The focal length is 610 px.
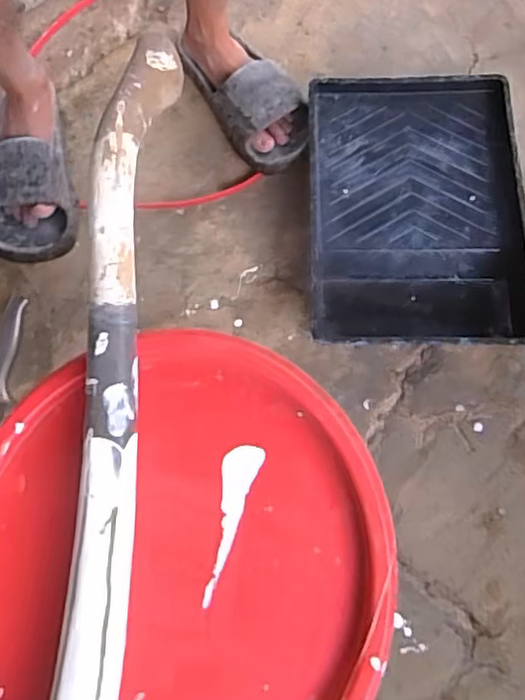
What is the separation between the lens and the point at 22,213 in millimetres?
774

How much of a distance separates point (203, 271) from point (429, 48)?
0.48 metres

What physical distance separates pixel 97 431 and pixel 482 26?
2.662ft

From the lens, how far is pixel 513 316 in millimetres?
810

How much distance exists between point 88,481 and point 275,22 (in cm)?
74.1

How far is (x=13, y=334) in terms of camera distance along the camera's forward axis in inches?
32.84

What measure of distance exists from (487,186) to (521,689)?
22.34 inches

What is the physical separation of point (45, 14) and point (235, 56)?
363mm

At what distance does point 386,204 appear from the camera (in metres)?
0.81

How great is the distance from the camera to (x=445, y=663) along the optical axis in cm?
77.5

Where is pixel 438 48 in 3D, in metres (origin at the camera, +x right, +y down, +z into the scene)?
(0.268, -0.459, 0.841)

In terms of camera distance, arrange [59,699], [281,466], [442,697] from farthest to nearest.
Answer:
[442,697]
[281,466]
[59,699]

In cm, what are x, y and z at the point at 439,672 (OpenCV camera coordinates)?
(19.2, 32.9, 77.4)

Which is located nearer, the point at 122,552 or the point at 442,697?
the point at 122,552

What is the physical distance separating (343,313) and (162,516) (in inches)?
17.10

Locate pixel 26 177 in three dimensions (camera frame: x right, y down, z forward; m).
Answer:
(-0.304, -0.226, 0.755)

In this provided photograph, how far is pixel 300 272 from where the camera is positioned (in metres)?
0.83

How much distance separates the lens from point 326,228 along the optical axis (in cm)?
80.7

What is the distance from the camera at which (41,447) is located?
479 mm

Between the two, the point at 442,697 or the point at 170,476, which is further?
the point at 442,697

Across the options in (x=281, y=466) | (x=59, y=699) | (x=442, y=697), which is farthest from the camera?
(x=442, y=697)

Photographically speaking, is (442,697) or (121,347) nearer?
(121,347)

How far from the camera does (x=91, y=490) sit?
1.406 ft
